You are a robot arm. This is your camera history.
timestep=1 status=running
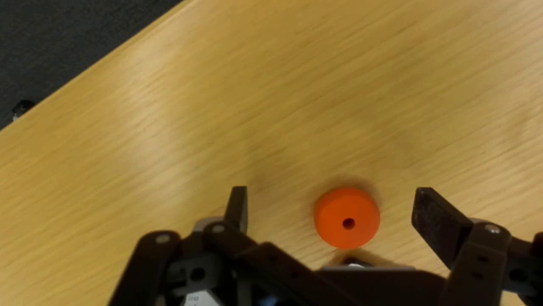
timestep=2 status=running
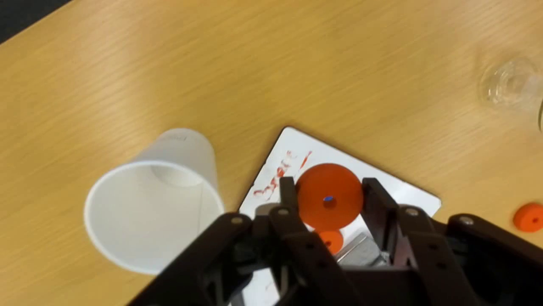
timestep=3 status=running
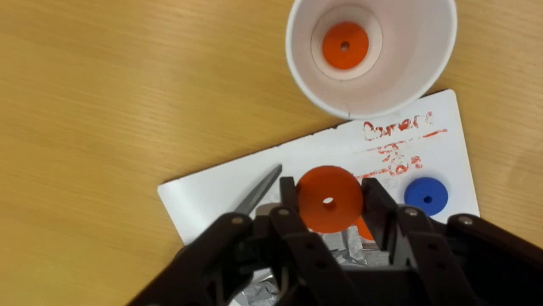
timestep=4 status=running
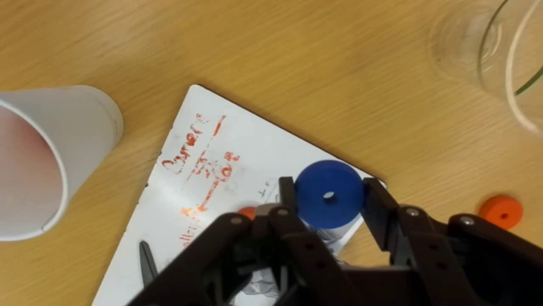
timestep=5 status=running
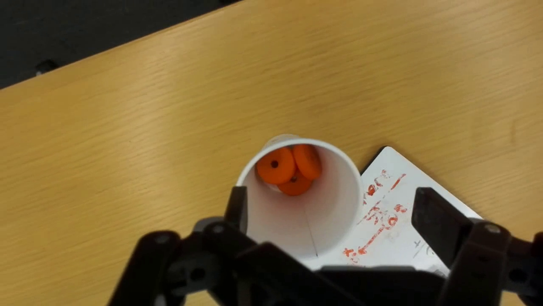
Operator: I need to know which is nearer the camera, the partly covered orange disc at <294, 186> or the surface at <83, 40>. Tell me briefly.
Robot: It looks like the partly covered orange disc at <294, 186> is nearer.
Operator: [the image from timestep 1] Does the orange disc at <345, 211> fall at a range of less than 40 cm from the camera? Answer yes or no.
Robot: yes
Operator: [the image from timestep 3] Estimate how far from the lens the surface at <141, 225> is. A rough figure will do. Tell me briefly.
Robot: About 35 cm from the camera.
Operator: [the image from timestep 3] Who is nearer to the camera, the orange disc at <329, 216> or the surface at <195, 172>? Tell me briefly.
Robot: Should be the orange disc at <329, 216>.
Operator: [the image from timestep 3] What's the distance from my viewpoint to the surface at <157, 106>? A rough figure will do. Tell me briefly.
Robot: Depth: 31 cm.
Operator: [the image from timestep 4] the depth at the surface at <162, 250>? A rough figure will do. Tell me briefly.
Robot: I'd estimate 31 cm.
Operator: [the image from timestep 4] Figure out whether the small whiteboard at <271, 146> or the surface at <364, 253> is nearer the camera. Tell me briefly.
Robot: The nearer one is the small whiteboard at <271, 146>.
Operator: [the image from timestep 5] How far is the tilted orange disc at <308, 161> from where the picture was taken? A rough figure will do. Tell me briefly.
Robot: I'd say 30 cm.
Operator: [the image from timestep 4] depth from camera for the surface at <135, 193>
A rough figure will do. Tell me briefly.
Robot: It's roughly 30 cm from the lens.
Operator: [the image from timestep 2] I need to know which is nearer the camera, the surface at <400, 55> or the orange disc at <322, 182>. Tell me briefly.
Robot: The orange disc at <322, 182>, I think.
